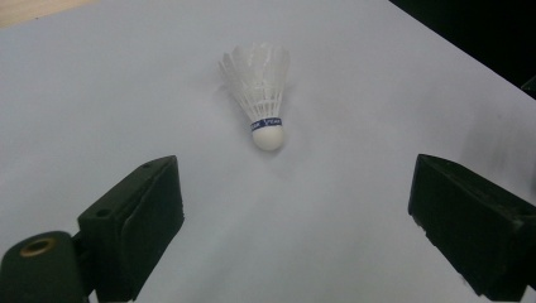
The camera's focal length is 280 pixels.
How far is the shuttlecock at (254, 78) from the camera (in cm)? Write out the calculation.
True size ~ 7.5 cm
Opposite edges: (254, 44), (254, 140)
Size in pixels = 140 - 44 = 96 px
Distance from the camera = focal length * true size / size in pixels = 280 * 7.5 / 96 = 21.9 cm
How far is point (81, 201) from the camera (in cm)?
17.9
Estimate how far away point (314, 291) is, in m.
0.19
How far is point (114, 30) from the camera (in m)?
0.25
